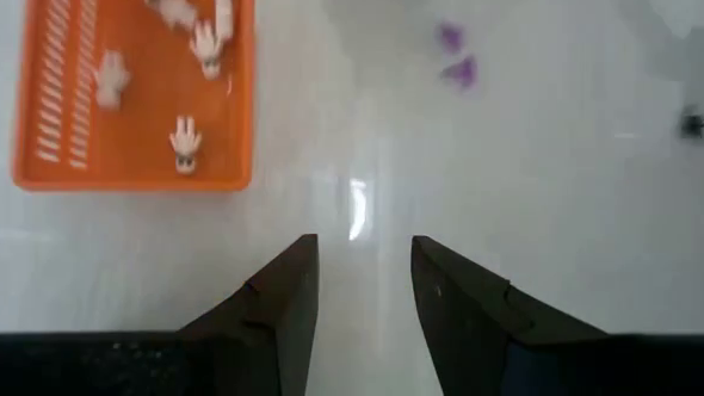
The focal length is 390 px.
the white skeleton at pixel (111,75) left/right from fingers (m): left 0.15
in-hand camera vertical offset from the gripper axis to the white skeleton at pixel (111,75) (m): up 0.04
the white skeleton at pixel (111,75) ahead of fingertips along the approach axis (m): 0.15
